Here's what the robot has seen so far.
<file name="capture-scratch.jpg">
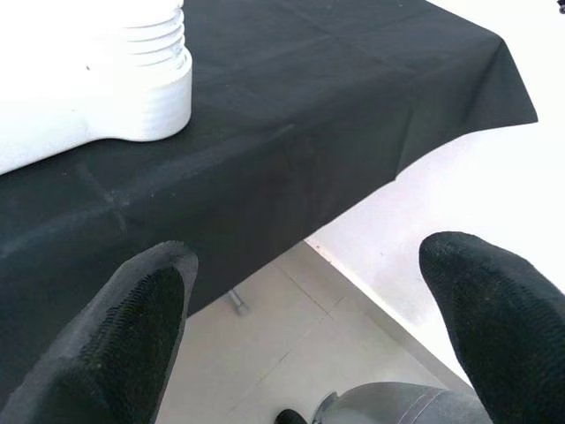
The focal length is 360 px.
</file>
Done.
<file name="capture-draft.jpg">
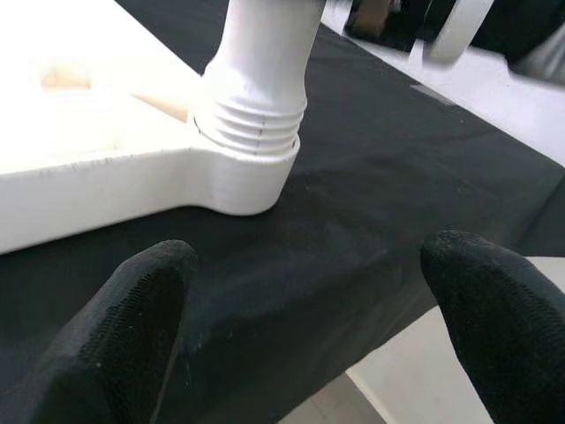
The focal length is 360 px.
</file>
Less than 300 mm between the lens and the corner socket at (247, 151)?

yes

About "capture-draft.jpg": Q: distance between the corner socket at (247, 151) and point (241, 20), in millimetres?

About 60 mm apart.

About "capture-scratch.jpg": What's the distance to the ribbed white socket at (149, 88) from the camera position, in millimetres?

Maybe 212 mm.

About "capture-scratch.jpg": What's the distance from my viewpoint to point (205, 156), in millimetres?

234 mm, roughly.

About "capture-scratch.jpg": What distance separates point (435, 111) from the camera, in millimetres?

Point (435, 111) sits about 412 mm away.

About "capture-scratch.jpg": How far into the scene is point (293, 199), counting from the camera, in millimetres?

Estimated at 308 mm.

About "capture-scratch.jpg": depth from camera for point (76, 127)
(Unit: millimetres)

Somewhere near 211 mm.

